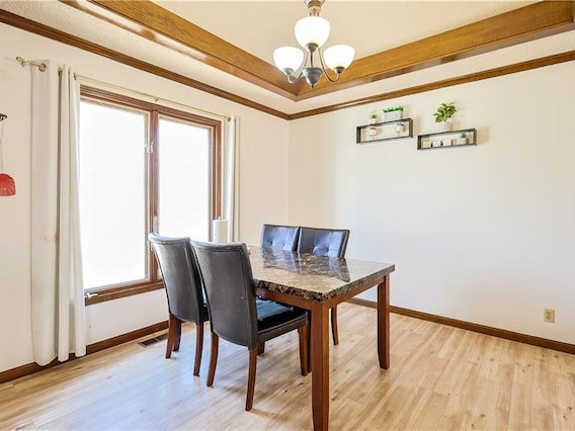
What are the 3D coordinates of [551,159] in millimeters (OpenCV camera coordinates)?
(2188, -466, 2763)

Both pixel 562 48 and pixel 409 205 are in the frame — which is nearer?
pixel 562 48

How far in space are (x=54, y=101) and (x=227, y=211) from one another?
180 cm

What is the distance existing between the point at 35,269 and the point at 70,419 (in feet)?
3.35

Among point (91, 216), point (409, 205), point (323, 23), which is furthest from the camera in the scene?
point (409, 205)

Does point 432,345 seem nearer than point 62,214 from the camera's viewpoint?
No

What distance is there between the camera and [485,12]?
2.41 metres

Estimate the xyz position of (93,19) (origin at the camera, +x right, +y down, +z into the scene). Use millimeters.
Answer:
(-1303, -1315, 2187)

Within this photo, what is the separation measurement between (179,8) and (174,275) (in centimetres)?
192

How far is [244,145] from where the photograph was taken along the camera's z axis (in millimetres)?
3889

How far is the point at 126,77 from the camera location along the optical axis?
2760 mm

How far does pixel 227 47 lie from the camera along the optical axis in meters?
2.89

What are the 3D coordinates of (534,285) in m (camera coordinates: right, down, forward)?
(2.12, 0.61, 2.86)

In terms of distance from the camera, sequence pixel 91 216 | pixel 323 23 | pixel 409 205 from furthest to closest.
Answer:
pixel 409 205
pixel 91 216
pixel 323 23

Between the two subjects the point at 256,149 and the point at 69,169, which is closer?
the point at 69,169

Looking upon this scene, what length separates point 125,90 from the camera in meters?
2.74

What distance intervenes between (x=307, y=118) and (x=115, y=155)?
2.47 m

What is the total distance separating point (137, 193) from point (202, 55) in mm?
1328

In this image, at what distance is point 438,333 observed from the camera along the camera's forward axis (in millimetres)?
3089

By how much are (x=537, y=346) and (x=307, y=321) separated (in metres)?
2.10

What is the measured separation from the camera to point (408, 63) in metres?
2.89

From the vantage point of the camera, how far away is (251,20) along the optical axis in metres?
2.52

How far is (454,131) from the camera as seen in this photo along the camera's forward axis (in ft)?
10.5
